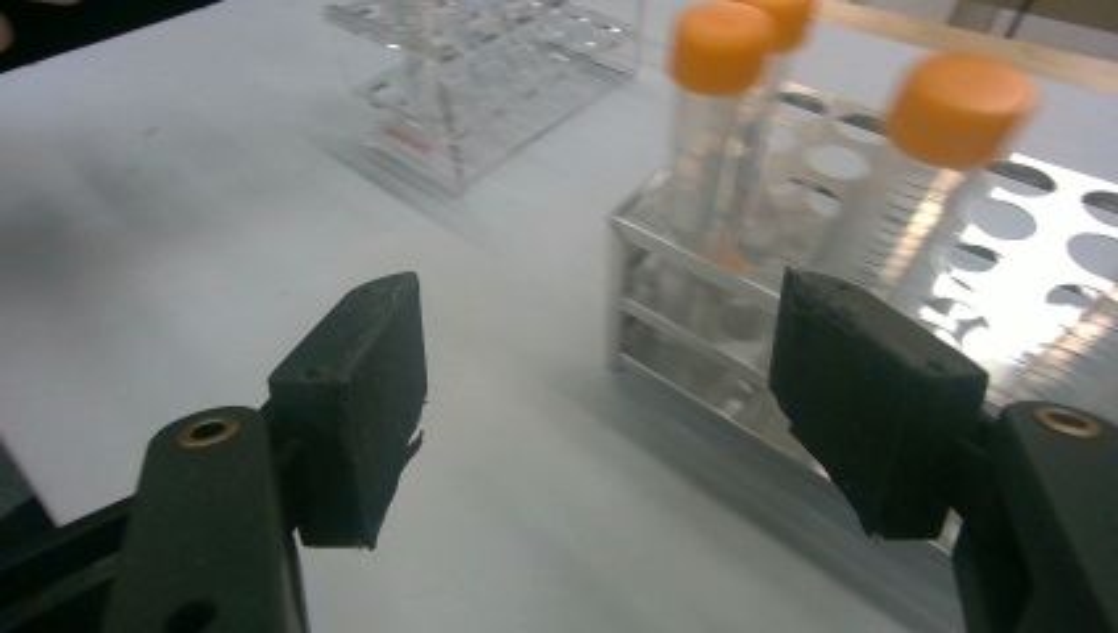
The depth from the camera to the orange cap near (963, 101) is 9.4 centimetres.
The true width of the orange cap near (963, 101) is 1.9 centimetres.
